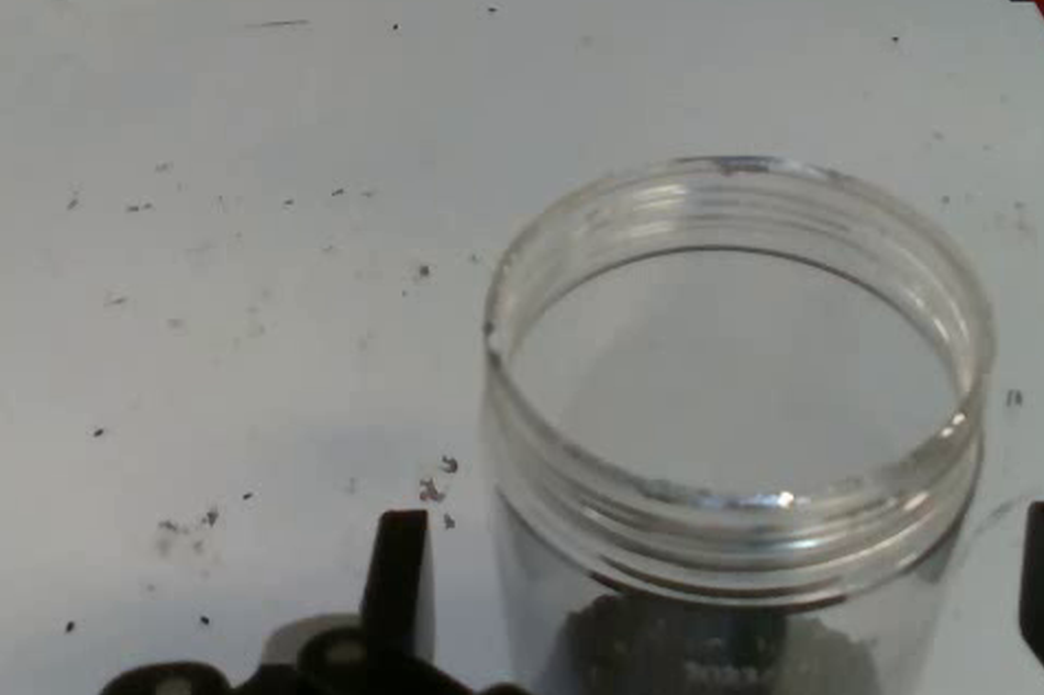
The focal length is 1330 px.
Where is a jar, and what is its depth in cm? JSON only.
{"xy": [739, 346], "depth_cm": 19.2}
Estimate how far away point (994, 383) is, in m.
0.387
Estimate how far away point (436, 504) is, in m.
0.374
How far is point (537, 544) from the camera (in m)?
0.169
